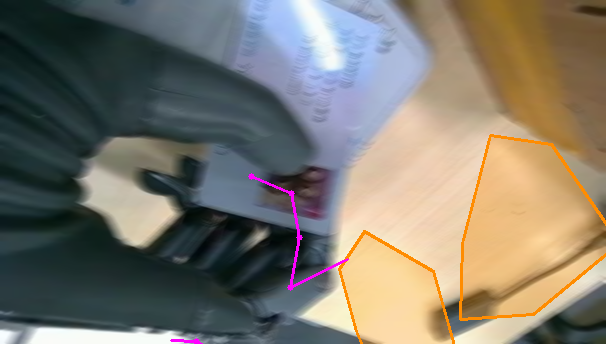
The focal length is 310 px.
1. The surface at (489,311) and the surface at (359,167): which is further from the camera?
The surface at (489,311)
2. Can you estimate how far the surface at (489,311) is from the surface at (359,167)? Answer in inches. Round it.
Roughly 11 inches
